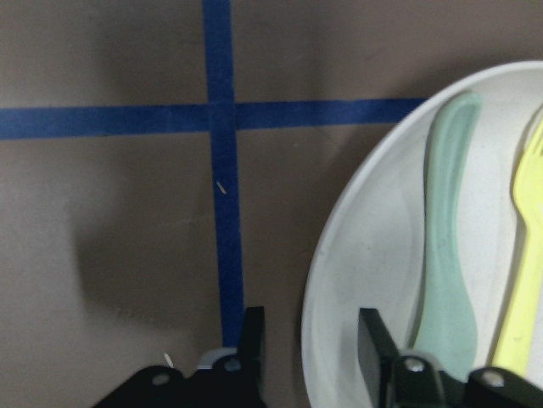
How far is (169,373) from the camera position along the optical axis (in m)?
0.11

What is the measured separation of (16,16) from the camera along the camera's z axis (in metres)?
0.12

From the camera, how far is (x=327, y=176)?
16.9cm

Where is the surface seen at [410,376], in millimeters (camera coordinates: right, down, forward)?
(37, 47, 107)

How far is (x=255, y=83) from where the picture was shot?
15.2cm

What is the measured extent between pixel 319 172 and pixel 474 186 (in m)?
0.08

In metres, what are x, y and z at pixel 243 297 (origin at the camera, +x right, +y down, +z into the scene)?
(-0.014, 0.041, 0.168)

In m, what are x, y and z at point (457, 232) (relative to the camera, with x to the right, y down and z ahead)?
(0.090, 0.014, 0.193)

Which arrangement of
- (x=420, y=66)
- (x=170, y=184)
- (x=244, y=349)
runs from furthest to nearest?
(x=420, y=66), (x=170, y=184), (x=244, y=349)

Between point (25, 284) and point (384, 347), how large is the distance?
0.418 ft

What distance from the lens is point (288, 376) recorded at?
0.599 feet

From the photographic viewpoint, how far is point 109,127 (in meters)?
0.14

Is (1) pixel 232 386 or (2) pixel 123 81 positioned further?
(2) pixel 123 81

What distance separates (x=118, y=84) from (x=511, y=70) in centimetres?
16.3

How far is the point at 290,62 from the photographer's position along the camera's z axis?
0.15m

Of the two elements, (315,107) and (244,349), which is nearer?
(244,349)

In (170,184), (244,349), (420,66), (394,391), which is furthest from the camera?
(420,66)

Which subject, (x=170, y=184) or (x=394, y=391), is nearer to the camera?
(x=394, y=391)

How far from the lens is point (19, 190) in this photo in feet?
0.44

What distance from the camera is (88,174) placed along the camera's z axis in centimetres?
14.2

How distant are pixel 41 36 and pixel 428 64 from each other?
0.15 meters
